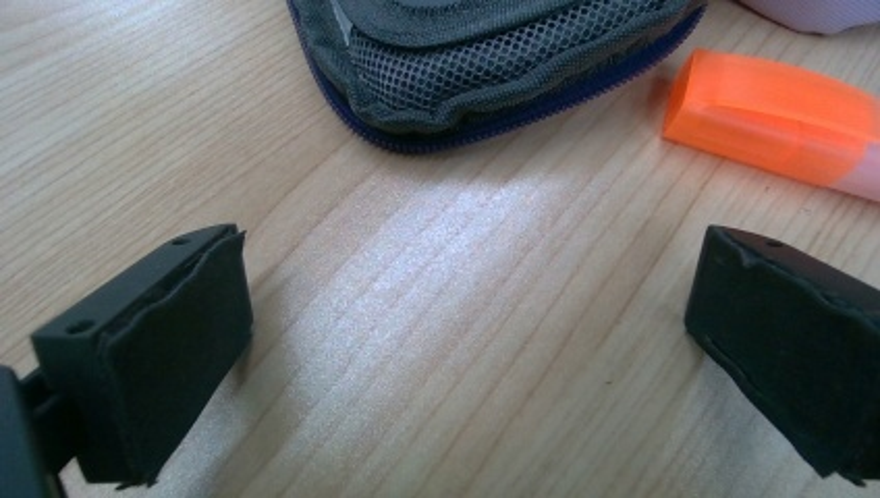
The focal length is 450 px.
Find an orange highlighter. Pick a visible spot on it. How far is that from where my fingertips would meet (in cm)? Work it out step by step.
Where the fingertips would meet: pixel (460, 229), depth ≈ 10.8 cm
Orange highlighter: pixel (758, 111), depth ≈ 10.2 cm
Forward = object depth − fingertip depth = 10.2 − 10.8 = -0.6 cm
Right of the fingertips ≈ 6.8 cm
Down from the fingertips ≈ -2.7 cm
Straight-line distance = √(forward² + right² + down²) = √((-0.6)² + 6.8² + (-2.7)²) = 7.3 cm
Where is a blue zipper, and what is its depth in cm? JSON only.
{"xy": [407, 144], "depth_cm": 11.0}
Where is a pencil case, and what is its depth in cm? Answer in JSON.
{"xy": [441, 71], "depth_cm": 10.3}
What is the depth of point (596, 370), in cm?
9.3
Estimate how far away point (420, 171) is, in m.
0.111
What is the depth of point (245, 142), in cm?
11.4
